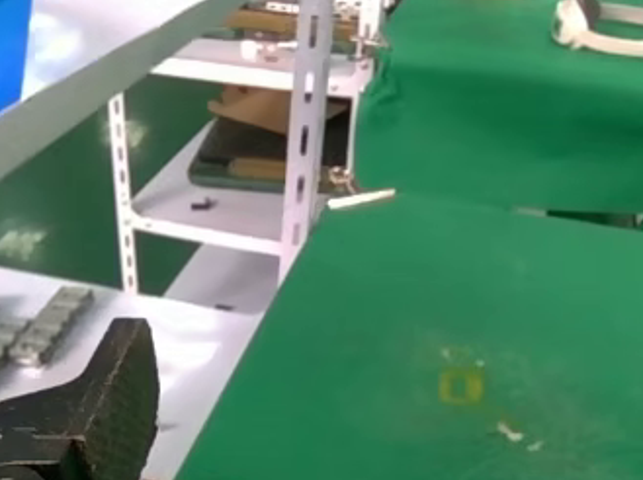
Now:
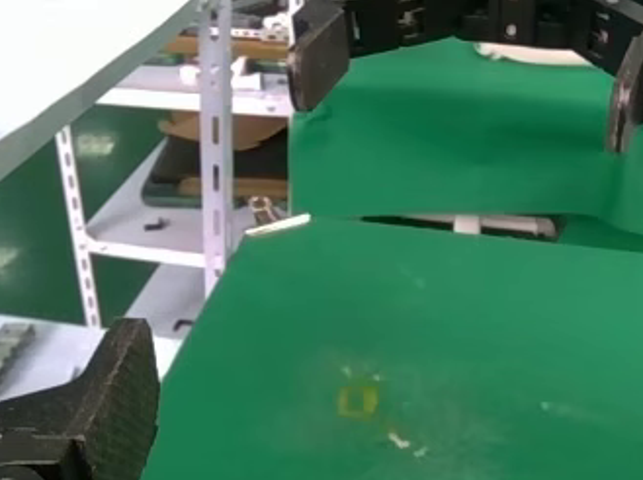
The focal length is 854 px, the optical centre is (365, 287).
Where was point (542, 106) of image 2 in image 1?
[626, 97]
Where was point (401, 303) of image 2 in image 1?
[500, 286]
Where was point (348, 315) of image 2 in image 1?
[444, 294]
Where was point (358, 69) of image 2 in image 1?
[427, 47]
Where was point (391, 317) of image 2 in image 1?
[491, 299]
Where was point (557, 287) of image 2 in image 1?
out of view
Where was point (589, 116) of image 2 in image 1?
out of view
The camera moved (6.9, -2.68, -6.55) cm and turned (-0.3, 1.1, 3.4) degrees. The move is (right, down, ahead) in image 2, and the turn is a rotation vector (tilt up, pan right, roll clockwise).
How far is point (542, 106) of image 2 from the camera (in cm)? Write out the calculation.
In image 1: (626, 97)
Lens distortion: small
With the camera's turn undone = (626, 97) rotated by (0.3, -1.1, -3.4) degrees = (597, 79)
Parallax in x = 597 - 542 = 55 px
Pixels from centre = 597 - 365 = 232 px
Depth = (focal length · move right - pixels from centre · move ahead) / parallax = (854 · 6.9 - 232 · (-6.55)) / 55 = (5892.6 - (-1519.6)) / 55 = 7412.2 / 55 = 134.8 cm
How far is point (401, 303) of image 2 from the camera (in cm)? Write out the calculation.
In image 1: (500, 286)
Lens distortion: small
With the camera's turn undone = (500, 286) rotated by (0.3, -1.1, -3.4) degrees = (483, 274)
Parallax in x = 483 - 401 = 82 px
Pixels from centre = 483 - 365 = 118 px
Depth = (focal length · move right - pixels from centre · move ahead) / parallax = (854 · 6.9 - 118 · (-6.55)) / 82 = (5892.6 - (-772.9)) / 82 = 6665.5 / 82 = 81.3 cm
